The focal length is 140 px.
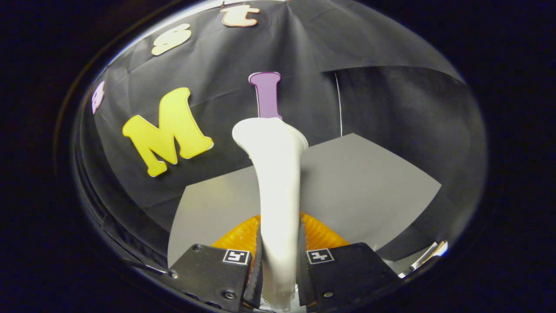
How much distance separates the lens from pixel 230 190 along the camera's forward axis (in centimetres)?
30.4

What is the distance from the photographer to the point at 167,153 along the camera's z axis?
41.9 centimetres

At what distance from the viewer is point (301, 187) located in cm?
27.0

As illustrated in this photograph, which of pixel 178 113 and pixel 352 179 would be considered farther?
pixel 178 113

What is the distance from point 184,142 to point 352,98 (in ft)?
2.398

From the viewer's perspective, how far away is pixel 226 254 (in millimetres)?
61

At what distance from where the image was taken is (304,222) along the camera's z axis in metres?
0.120

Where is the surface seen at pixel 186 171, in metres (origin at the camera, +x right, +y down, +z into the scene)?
(-0.401, 0.045, 0.503)

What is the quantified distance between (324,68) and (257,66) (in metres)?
0.286

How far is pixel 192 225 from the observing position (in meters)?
0.219

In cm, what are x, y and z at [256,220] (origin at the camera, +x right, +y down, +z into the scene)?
(-2.4, 6.4, 12.4)

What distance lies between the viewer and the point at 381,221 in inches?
6.27

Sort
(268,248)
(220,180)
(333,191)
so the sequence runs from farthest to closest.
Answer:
(220,180), (333,191), (268,248)

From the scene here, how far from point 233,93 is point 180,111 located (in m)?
0.221

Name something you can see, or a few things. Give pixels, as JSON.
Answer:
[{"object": "garment steamer", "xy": [278, 182]}]

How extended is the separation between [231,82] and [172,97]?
241 mm

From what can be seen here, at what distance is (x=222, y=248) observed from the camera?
0.243 feet

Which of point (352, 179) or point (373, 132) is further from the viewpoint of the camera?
point (373, 132)
